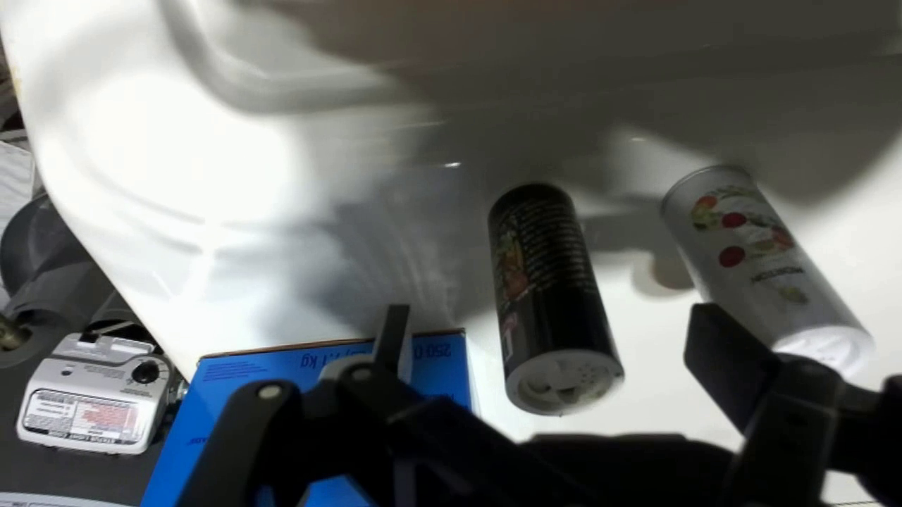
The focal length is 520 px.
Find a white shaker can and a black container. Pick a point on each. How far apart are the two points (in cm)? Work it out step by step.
White shaker can: at (756, 275), depth ≈ 17.8 cm
Black container: at (561, 363), depth ≈ 16.5 cm
Gap across the image ≈ 7.5 cm
Depth gap = 17.8 − 16.5 = 1.3 cm
Distance = √(gap across the image² + depth gap²) = √(7.5² + 1.3²) = 7.6 cm
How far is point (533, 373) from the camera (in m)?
0.169
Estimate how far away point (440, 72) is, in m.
0.198
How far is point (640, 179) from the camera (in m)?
0.230
